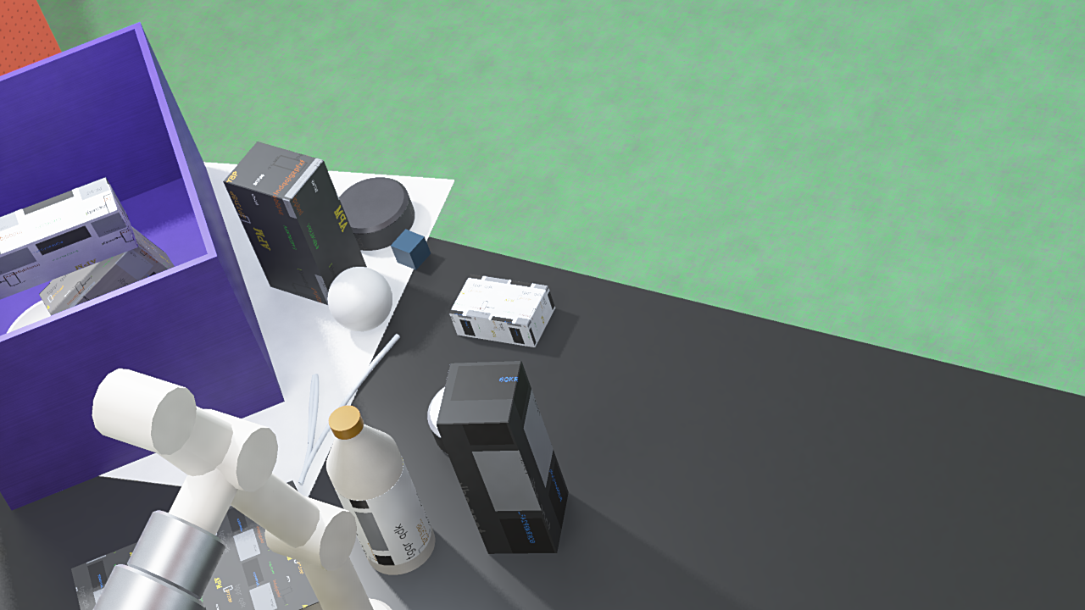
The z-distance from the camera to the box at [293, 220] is 2.63 m.
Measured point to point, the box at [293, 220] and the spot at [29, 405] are 0.33 m apart.
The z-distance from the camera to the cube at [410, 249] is 2.72 m.
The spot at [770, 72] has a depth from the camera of 4.08 m.
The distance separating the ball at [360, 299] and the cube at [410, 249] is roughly 0.11 m.
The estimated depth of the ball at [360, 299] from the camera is 2.64 m.
